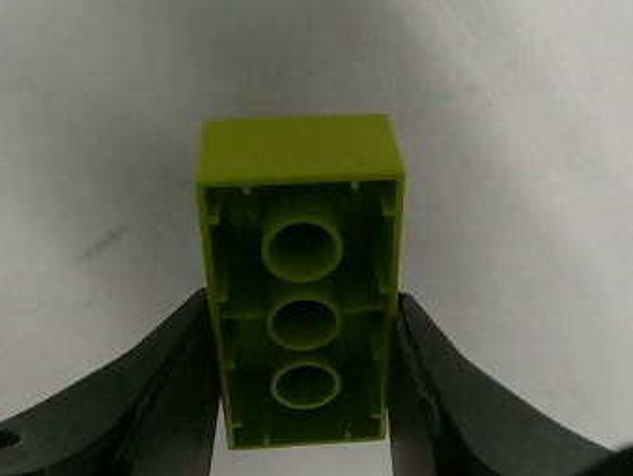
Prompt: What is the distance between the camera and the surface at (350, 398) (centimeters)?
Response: 14.4 cm

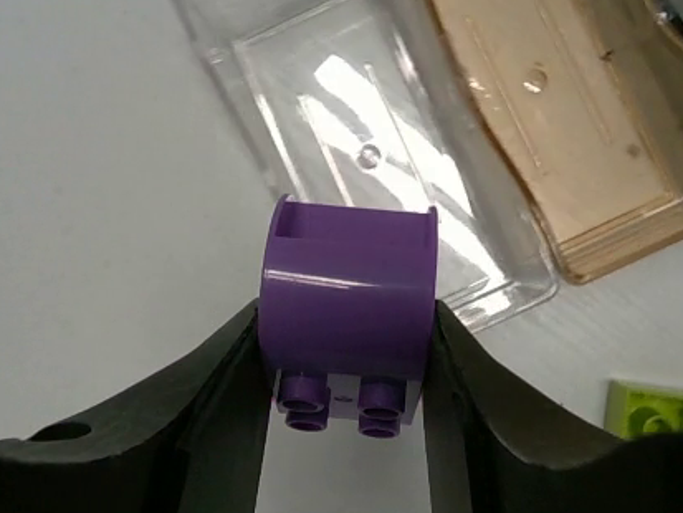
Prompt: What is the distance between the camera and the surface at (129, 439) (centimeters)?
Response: 7.3 cm

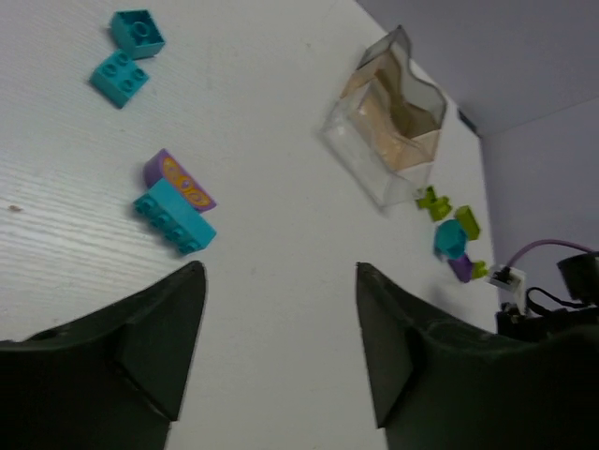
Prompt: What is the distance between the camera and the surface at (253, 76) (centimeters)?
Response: 42.2 cm

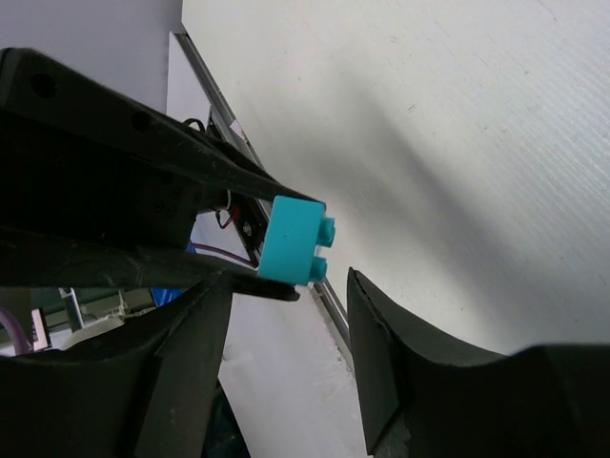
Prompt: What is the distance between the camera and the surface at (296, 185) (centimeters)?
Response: 41.1 cm

